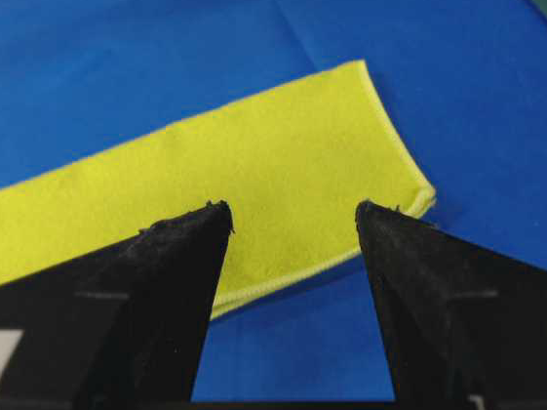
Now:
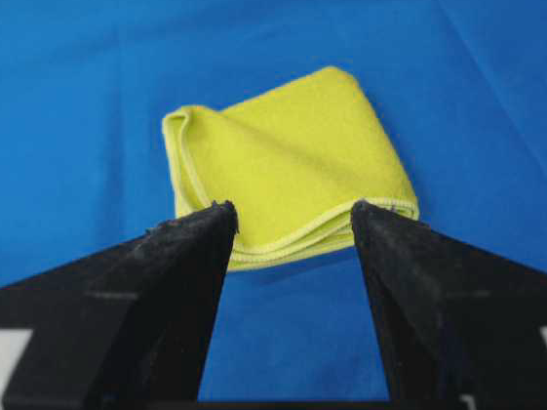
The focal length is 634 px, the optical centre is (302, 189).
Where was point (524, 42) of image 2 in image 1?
[370, 51]
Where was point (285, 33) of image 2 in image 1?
[110, 68]
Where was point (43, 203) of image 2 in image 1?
out of view
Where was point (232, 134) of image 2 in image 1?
[58, 226]
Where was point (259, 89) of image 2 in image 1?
[88, 148]
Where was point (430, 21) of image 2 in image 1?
[269, 34]
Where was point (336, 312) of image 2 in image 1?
out of view
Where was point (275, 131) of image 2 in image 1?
[108, 213]
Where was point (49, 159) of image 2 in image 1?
out of view
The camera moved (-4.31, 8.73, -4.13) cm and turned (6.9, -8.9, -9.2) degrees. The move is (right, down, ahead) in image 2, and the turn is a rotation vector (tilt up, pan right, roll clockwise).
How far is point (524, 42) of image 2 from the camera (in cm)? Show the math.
Same point in image 1: (370, 51)
Lens distortion: small
With the camera's turn undone = (370, 51) rotated by (-6.9, 8.9, 9.2) degrees = (485, 147)
Disparity in y = 147 - 42 = 105 px
Pixels from centre = 147 - 189 = -42 px
Depth = (focal length · move down - pixels from centre · move ahead) / disparity = (634 · 8.73 - (-42) · (-4.13)) / 105 = (5534.82 - 173.46) / 105 = 5361.36 / 105 = 51.1 cm
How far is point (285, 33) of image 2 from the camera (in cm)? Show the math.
Same point in image 1: (110, 68)
Lens distortion: small
With the camera's turn undone = (110, 68) rotated by (-6.9, 8.9, 9.2) degrees = (230, 128)
Disparity in y = 128 - 33 = 95 px
Pixels from centre = 128 - 189 = -61 px
Depth = (focal length · move down - pixels from centre · move ahead) / disparity = (634 · 8.73 - (-61) · (-4.13)) / 95 = (5534.82 - 251.93) / 95 = 5282.89 / 95 = 55.6 cm
